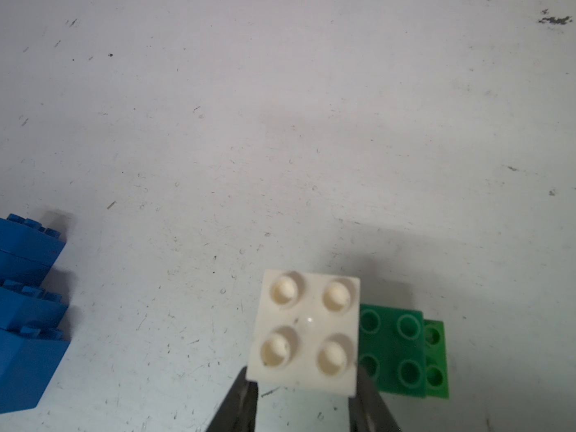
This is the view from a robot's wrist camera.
Operator: Using depth, how far is the surface at (59, 303) from the surface at (204, 236), in inches?
Robot: 4
Operator: How far is the surface at (139, 414) from where the picture was taken, in inches?
Robot: 7
Operator: Okay, the surface at (69, 80) versus the surface at (271, 168): which one's closer to the camera?
Robot: surface at (271, 168)
